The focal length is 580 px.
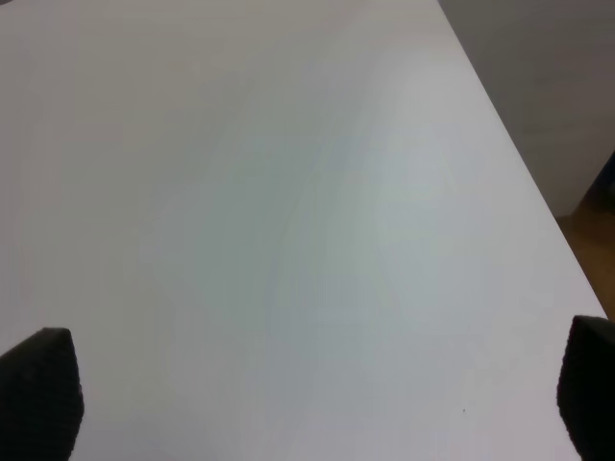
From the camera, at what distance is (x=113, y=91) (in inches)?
17.98

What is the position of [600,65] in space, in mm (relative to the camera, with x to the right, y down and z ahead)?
(423, -242, 862)

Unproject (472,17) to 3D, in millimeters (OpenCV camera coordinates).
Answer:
(206, -271, 750)

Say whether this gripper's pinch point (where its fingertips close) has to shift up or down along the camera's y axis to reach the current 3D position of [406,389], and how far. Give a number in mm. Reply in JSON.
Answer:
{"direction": "down", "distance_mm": 53}

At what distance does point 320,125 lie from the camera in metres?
0.446

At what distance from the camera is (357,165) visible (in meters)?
0.419

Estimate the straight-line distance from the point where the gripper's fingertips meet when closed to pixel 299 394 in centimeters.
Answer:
19.3

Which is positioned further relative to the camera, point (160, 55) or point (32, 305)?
point (160, 55)

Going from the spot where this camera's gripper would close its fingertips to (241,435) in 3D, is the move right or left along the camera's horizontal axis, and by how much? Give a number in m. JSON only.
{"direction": "left", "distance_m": 0.036}

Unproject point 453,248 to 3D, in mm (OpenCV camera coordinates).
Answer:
(91, 11, 373)

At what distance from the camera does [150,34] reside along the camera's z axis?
20.16 inches

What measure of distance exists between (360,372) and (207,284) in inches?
4.07

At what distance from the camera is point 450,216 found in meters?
0.391

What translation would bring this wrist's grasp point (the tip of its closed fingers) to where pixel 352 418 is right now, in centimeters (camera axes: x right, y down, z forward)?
(1.9, 6.5, 17.7)

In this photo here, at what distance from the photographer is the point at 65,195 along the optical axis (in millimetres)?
384

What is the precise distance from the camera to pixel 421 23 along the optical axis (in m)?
0.548

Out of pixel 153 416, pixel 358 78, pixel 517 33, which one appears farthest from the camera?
pixel 517 33

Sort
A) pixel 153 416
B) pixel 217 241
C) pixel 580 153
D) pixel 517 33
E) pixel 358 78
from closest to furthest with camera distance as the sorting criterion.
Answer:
pixel 153 416
pixel 217 241
pixel 358 78
pixel 517 33
pixel 580 153

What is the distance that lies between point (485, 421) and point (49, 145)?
333 mm

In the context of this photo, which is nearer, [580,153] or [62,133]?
[62,133]

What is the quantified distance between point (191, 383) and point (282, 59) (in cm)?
30.0

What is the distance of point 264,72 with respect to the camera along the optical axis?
0.485 meters

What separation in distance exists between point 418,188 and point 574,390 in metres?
0.295

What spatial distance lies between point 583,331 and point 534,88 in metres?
0.844

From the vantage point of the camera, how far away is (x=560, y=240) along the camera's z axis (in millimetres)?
382

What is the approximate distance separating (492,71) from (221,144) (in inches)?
21.37

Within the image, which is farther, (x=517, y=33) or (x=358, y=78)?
(x=517, y=33)
